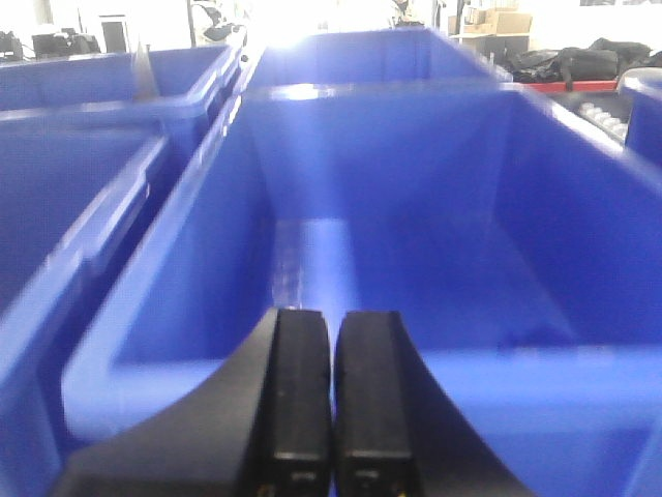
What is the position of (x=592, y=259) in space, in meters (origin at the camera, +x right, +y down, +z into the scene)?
(0.232, 0.028, 0.435)

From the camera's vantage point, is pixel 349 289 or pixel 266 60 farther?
pixel 266 60

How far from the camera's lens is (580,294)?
452 millimetres

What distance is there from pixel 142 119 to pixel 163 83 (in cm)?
34.8

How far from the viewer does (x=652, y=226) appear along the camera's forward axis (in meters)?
0.359

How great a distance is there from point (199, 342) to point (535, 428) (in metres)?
0.220

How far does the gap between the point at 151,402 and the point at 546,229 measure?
436 mm

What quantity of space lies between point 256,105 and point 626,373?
1.607 feet

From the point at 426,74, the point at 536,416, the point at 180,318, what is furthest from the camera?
the point at 426,74

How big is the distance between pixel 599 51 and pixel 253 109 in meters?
2.270

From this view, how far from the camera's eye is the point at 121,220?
1.184ft

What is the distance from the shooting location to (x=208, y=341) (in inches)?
14.88

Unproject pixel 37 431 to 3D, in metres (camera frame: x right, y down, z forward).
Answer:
(-0.139, 0.102, 0.256)

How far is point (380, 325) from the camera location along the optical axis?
10.6 cm

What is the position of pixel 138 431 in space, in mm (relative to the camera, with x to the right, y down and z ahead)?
(-24, 28, 69)

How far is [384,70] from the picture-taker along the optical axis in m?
1.032

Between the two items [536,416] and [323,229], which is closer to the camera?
[536,416]

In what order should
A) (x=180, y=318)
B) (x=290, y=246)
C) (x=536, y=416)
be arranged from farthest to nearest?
(x=290, y=246) → (x=180, y=318) → (x=536, y=416)

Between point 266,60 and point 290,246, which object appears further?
point 266,60

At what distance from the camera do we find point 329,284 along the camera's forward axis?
1.788ft

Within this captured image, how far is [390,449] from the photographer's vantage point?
7.1 centimetres

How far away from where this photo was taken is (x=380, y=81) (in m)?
1.039

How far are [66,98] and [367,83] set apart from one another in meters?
0.553
